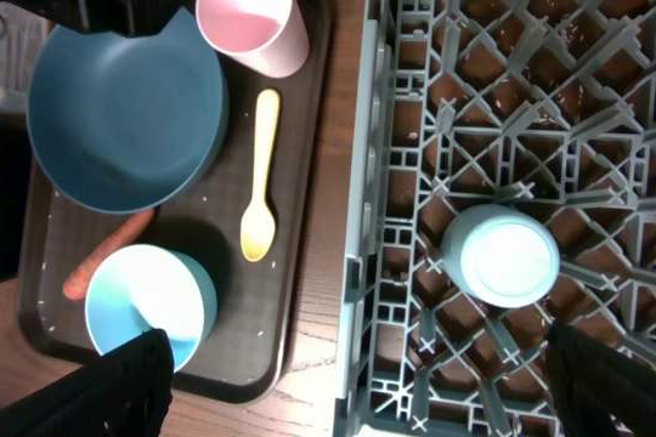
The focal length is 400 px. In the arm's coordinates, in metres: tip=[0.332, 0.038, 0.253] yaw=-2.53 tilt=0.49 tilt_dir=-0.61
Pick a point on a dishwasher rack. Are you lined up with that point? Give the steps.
Dishwasher rack: pixel (357, 146)
Going straight down, the gripper lands at: (404, 265)
Offset right in the image ≈ -0.026 m
Offset up in the image ≈ 0.087 m
Image right, in the arm's axes = (cos(yaw), sin(yaw)) = (cos(-2.53), sin(-2.53)) = (-0.819, -0.574)
Image up, in the arm's axes = (-sin(yaw), cos(yaw)) = (0.574, -0.819)
Move = offset right × image right + offset up × image up = -0.026 × (-0.819, -0.574) + 0.087 × (0.574, -0.819) = (0.071, -0.056) m
New position = tip + move = (0.332, 0.038) + (0.071, -0.056) = (0.403, -0.018) m
Distance to move = √(0.071² + (-0.056)²) = 0.090 m
Lined up (within 0.02 m)? 0.090 ≥ 0.02, so no
